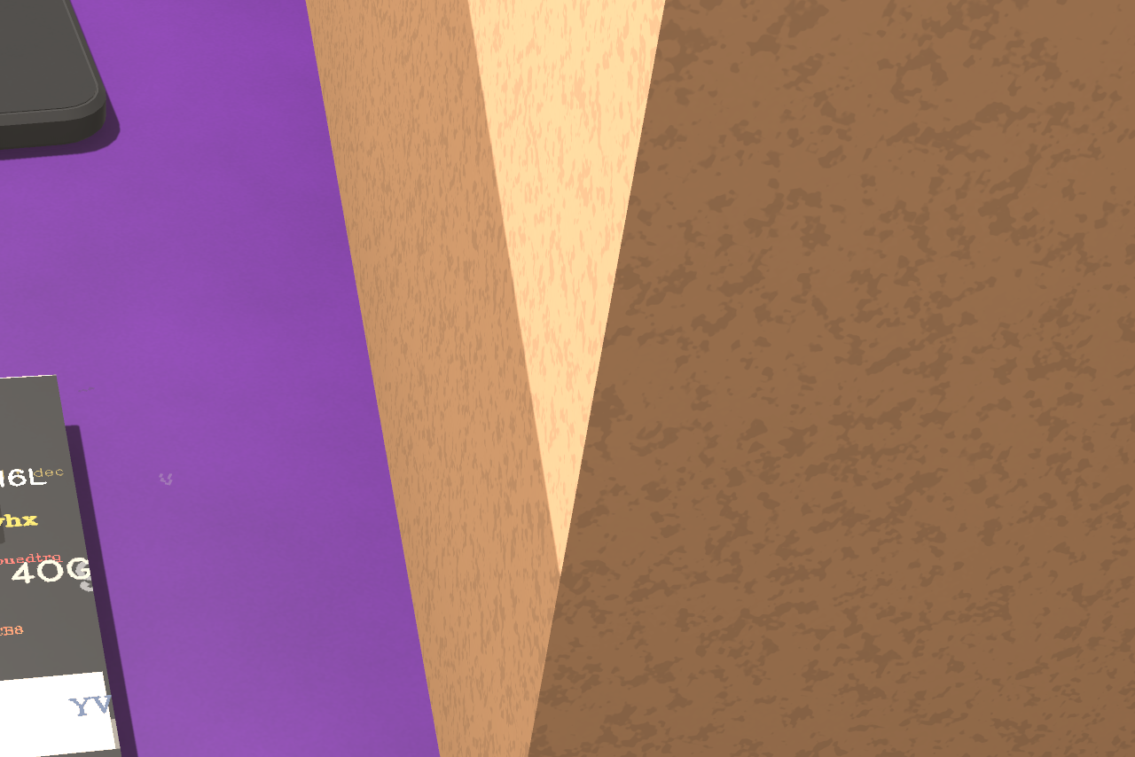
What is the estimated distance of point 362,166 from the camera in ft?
1.514

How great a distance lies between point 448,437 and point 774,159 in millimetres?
120

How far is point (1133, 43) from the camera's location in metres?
0.262

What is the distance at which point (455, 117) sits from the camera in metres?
0.366

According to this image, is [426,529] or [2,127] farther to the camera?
[2,127]

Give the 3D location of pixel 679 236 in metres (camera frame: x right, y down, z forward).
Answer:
(0.012, -0.015, 0.268)

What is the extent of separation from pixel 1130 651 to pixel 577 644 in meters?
0.073

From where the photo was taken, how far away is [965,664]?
0.319 metres

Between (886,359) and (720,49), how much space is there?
4.8 centimetres

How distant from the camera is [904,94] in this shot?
261 millimetres

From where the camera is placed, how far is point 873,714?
0.322 metres

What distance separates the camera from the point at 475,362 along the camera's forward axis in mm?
350

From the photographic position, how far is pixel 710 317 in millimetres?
276

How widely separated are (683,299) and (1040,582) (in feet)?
0.225

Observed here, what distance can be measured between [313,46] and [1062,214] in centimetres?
28.6

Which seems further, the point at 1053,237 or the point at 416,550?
the point at 416,550

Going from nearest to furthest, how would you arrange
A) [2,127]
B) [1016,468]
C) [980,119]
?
[980,119] < [1016,468] < [2,127]

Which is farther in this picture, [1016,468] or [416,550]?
[416,550]

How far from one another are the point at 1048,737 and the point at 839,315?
3.23 inches

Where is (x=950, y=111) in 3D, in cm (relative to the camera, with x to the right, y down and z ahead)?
(4.0, -2.8, 26.3)

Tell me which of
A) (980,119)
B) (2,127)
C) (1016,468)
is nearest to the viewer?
(980,119)

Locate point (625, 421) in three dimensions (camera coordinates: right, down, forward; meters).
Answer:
(0.007, 0.005, 0.283)

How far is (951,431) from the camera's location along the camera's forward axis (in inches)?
11.52
